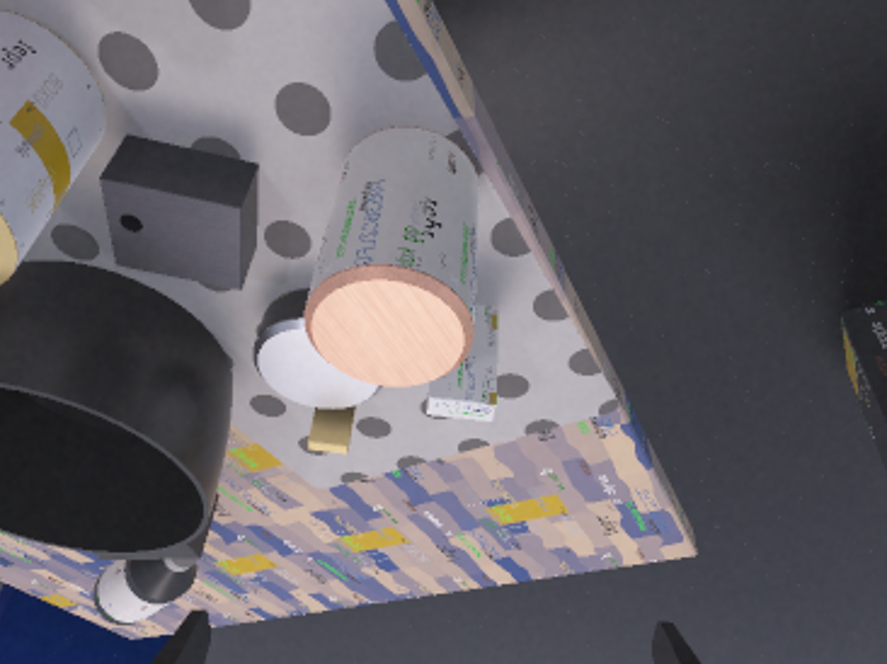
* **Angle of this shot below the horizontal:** 44°
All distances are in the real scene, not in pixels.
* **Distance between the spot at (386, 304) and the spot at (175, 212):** 13.5 centimeters
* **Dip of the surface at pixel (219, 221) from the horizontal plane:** 0°
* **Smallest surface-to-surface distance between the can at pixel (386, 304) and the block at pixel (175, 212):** 4.3 centimeters
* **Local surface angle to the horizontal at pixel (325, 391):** 0°
